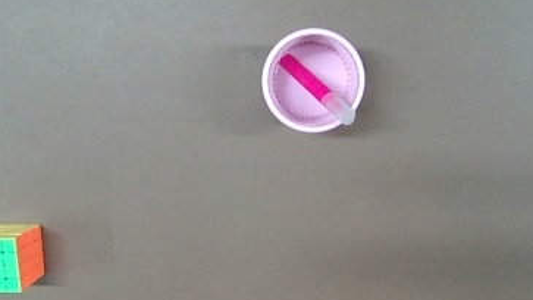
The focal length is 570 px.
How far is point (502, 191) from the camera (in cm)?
61.2
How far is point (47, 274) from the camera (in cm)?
65.4
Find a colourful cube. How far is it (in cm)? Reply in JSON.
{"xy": [2, 255], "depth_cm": 59.1}
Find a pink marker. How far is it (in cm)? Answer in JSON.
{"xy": [322, 93], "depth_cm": 52.0}
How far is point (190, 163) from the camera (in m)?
0.620
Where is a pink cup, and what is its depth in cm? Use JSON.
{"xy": [322, 52], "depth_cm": 58.1}
